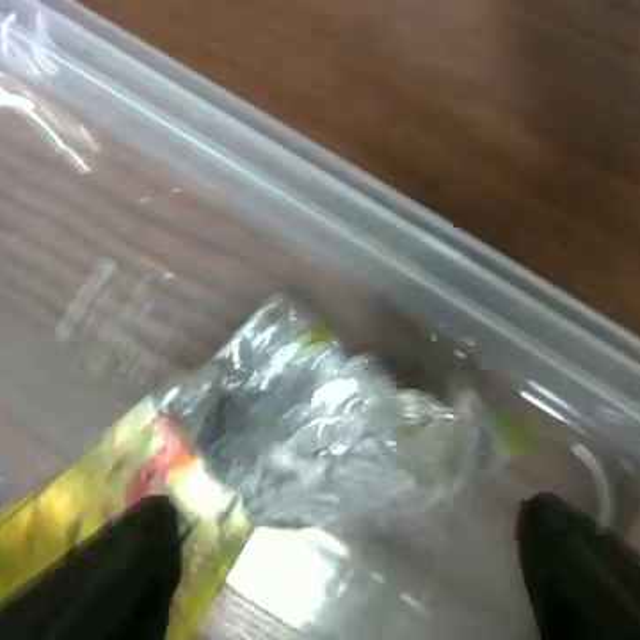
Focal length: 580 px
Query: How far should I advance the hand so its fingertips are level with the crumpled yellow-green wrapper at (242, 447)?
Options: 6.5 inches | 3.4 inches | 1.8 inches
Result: 3.4 inches
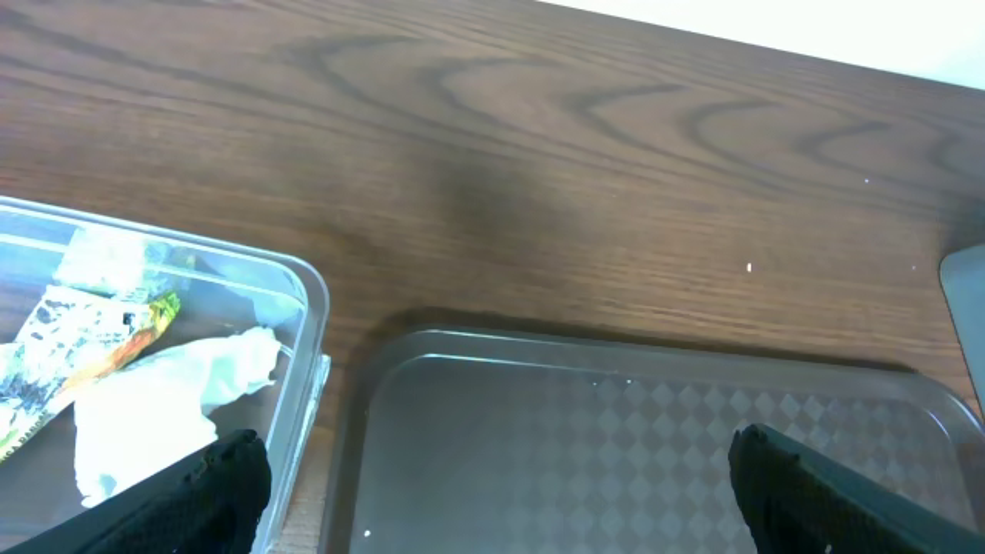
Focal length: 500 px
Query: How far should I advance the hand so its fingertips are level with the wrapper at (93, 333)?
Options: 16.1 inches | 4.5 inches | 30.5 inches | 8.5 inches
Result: 4.5 inches
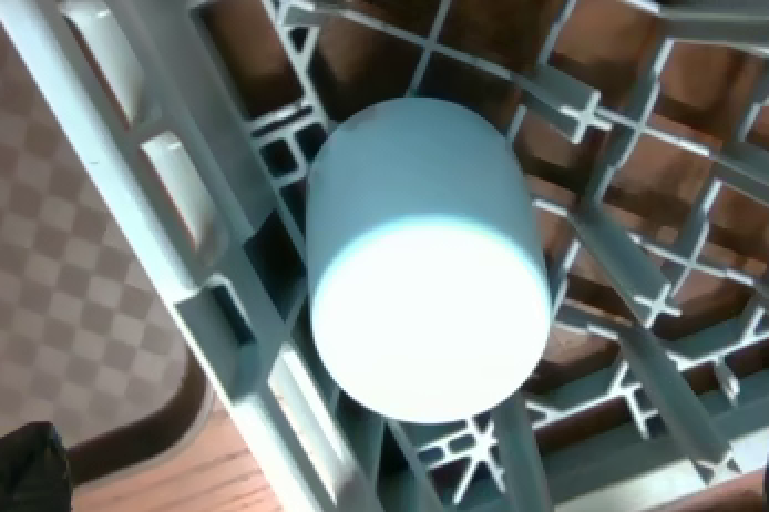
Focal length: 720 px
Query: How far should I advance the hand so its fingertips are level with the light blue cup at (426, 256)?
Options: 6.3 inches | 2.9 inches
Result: 2.9 inches
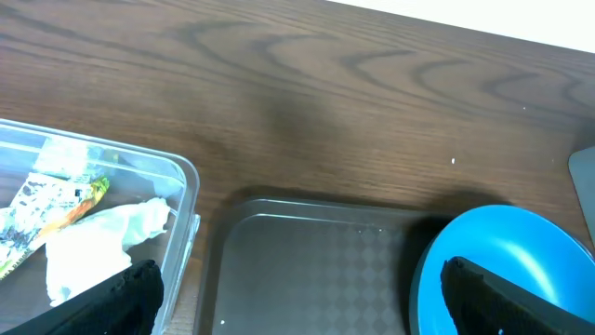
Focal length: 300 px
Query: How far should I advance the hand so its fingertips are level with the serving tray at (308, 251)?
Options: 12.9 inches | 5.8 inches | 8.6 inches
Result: 5.8 inches
